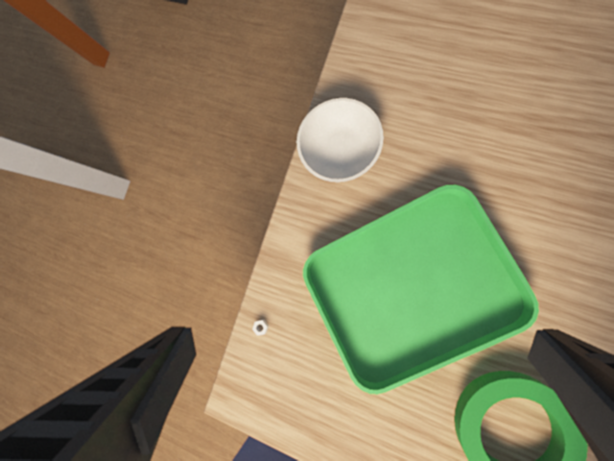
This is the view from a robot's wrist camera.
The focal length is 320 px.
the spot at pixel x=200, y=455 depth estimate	121.3 cm
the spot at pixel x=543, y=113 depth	35.9 cm
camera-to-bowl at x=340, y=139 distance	39.6 cm
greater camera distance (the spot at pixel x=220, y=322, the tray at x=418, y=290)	the spot at pixel x=220, y=322
